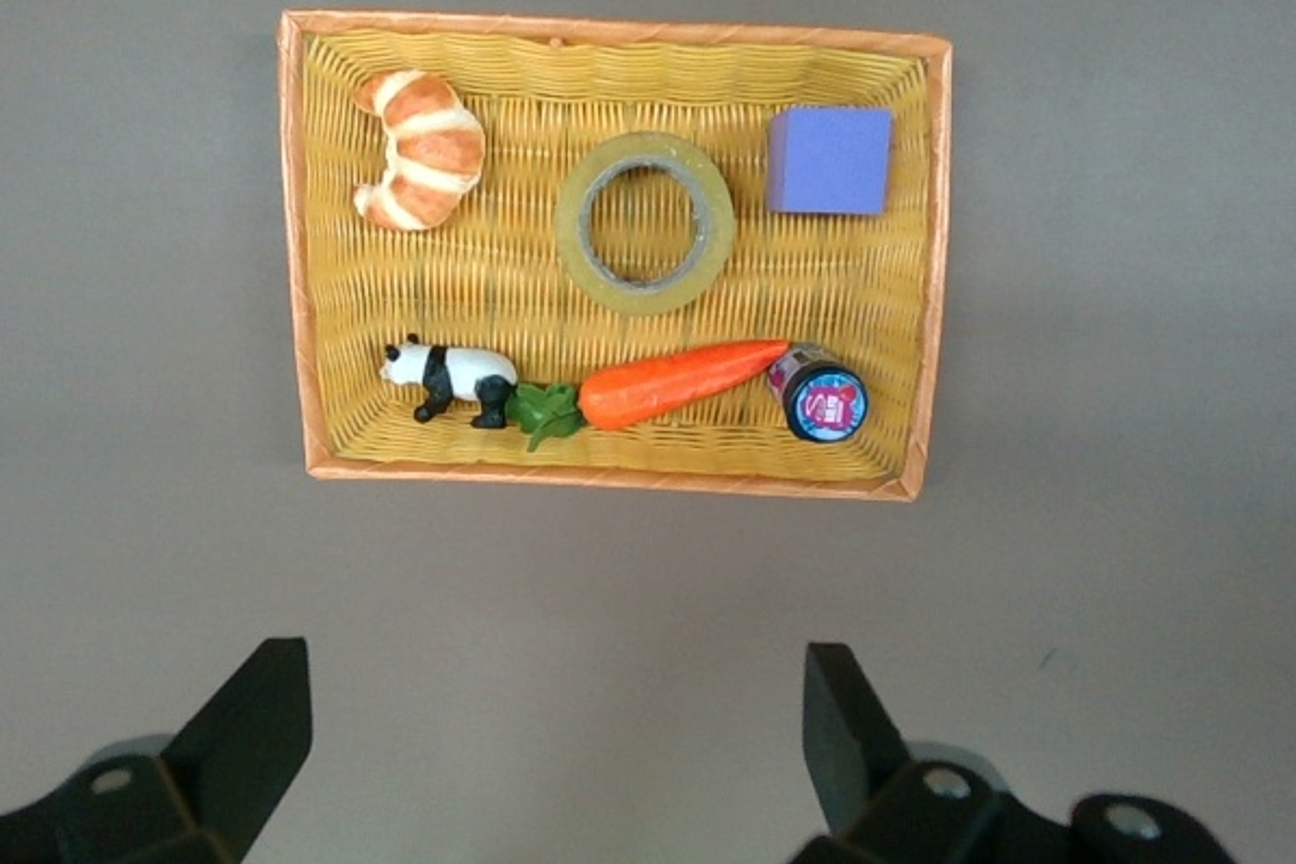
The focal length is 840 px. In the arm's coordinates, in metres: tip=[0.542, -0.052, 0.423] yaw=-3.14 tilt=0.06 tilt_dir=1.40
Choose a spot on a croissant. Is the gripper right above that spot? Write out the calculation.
Croissant: at (436, 148)
Where the gripper would land: (600, 378)
Offset right in the picture ≈ -0.096 m
Offset up in the picture ≈ 0.148 m
Picture right, in the arm's axes = (cos(yaw), sin(yaw)) = (cos(-3.14), sin(-3.14)) = (-1.000, -0.002)
Picture up, in the arm's axes = (-sin(yaw), cos(yaw)) = (0.002, -1.000)
Move = offset right × picture right + offset up × picture up = -0.096 × (-1.000, -0.002) + 0.148 × (0.002, -1.000) = (0.096, -0.148) m
Target = tip + move = (0.542, -0.052) + (0.096, -0.148) = (0.638, -0.200) m
Distance to move = √(0.096² + (-0.148)²) = 0.176 m
Lined up (within 0.02 m)? 0.176 ≥ 0.02, so no
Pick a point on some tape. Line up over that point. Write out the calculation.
Tape: at (633, 150)
Where the gripper would land: (600, 378)
Offset right in the picture ≈ 0.023 m
Offset up in the picture ≈ 0.144 m
Picture right, in the arm's axes = (cos(yaw), sin(yaw)) = (cos(-3.14), sin(-3.14)) = (-1.000, -0.002)
Picture up, in the arm's axes = (-sin(yaw), cos(yaw)) = (0.002, -1.000)
Move = offset right × picture right + offset up × picture up = 0.023 × (-1.000, -0.002) + 0.144 × (0.002, -1.000) = (-0.023, -0.144) m
Target = tip + move = (0.542, -0.052) + (-0.023, -0.144) = (0.519, -0.196) m
Distance to move = √((-0.023)² + (-0.144)²) = 0.146 m
Lined up to begin with (within 0.02 m)? 0.146 ≥ 0.02, so no
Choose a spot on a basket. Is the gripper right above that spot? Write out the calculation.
Basket: at (555, 85)
Where the gripper would land: (600, 378)
Offset right in the picture ≈ -0.026 m
Offset up in the picture ≈ 0.190 m
Picture right, in the arm's axes = (cos(yaw), sin(yaw)) = (cos(-3.14), sin(-3.14)) = (-1.000, -0.002)
Picture up, in the arm's axes = (-sin(yaw), cos(yaw)) = (0.002, -1.000)
Move = offset right × picture right + offset up × picture up = -0.026 × (-1.000, -0.002) + 0.190 × (0.002, -1.000) = (0.026, -0.190) m
Target = tip + move = (0.542, -0.052) + (0.026, -0.190) = (0.568, -0.242) m
Distance to move = √(0.026² + (-0.190)²) = 0.192 m
Lined up (within 0.02 m)? 0.192 ≥ 0.02, so no
